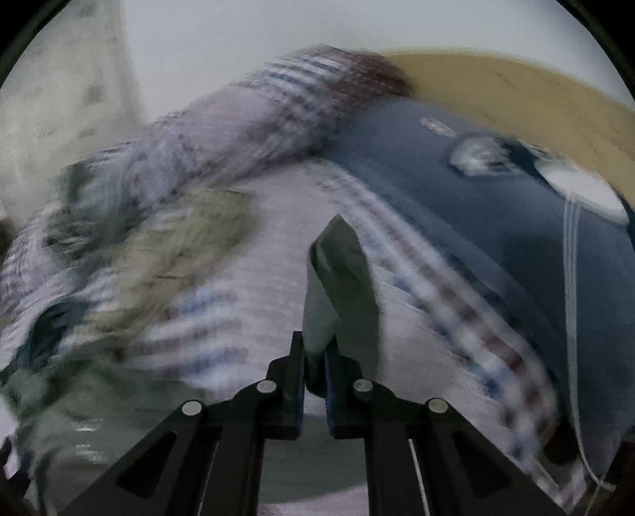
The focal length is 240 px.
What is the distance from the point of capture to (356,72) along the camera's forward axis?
528mm

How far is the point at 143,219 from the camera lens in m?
0.57

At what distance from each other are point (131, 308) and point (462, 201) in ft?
1.80

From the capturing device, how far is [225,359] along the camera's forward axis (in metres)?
0.28

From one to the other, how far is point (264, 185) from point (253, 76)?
0.43 metres

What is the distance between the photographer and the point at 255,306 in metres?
0.32

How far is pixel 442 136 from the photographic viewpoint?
0.38 meters

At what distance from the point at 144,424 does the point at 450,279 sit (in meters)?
0.45

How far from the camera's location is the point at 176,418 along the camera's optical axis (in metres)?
0.06

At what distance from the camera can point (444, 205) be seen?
33.8 cm

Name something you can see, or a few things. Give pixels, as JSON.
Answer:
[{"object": "green T-shirt", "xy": [343, 278]}]

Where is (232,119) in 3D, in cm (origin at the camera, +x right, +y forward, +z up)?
(-21.6, 52.7, 41.4)

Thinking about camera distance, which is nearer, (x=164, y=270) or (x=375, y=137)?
(x=164, y=270)

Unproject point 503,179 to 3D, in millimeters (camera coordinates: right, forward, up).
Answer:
(260, 238, 131)

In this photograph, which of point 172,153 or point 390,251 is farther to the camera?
point 172,153

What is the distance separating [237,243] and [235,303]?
0.422 feet

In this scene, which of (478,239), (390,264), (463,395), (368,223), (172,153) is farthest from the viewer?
(172,153)

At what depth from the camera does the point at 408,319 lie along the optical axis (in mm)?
289
